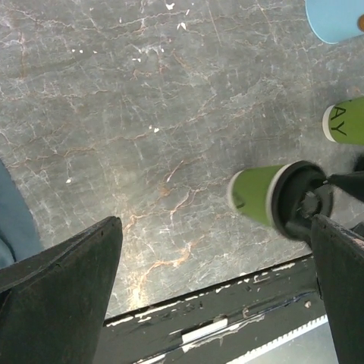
(1) Please tell me the depth of the point at x=276, y=176 as seen from the camera.
Solution: approximately 33.6 centimetres
(2) From the camera, how far is the point at x=143, y=75?
Solution: approximately 37.7 centimetres
(3) Quick one: depth of the takeout coffee near x=255, y=199?
Solution: approximately 35.8 centimetres
(4) Is the point at x=55, y=309 nearer the camera than the point at x=141, y=29, or is it the reverse?
Solution: the point at x=55, y=309
(5) Along the viewing direction, how far away is the point at x=45, y=327?
Solution: approximately 8.9 centimetres
